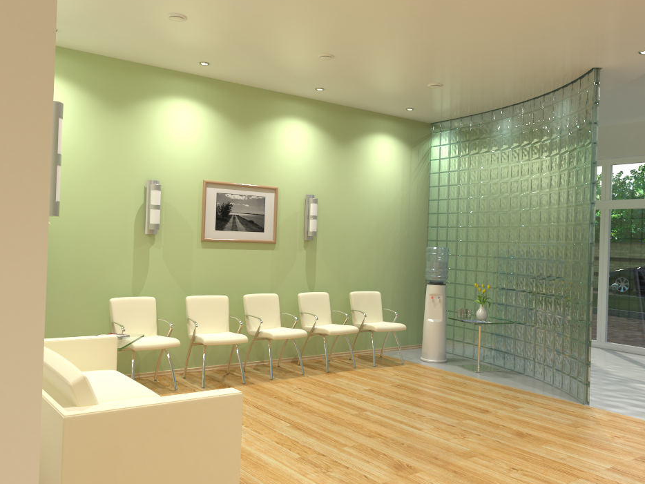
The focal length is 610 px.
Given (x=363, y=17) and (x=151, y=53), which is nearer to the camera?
(x=363, y=17)

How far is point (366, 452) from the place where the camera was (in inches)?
176

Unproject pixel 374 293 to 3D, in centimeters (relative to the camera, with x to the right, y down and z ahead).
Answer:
(70, 70, 825)

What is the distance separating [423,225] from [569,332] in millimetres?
3081

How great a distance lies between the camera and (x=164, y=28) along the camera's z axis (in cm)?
540

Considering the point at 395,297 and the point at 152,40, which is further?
the point at 395,297

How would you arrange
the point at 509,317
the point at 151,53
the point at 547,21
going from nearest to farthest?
the point at 547,21 < the point at 151,53 < the point at 509,317

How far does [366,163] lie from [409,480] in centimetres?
515

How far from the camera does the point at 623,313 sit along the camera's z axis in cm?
939

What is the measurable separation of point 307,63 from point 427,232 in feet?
12.2

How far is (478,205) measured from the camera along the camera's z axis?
8280 millimetres

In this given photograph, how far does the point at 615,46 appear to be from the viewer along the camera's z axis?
17.7 ft

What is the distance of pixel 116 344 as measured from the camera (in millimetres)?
4716

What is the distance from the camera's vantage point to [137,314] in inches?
250

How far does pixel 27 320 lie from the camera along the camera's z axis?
214 cm

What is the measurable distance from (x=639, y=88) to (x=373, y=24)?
4.02m

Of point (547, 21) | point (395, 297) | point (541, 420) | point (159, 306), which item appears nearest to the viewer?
point (547, 21)

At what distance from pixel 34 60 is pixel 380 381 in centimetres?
539

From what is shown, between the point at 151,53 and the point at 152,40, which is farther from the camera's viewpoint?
the point at 151,53

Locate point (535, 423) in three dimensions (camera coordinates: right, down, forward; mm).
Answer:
(1863, 1588, 5345)

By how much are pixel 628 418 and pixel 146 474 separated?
4602 mm

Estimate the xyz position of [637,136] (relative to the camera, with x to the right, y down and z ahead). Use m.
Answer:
(4.74, -1.59, 9.17)

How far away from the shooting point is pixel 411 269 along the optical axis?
8.96 meters
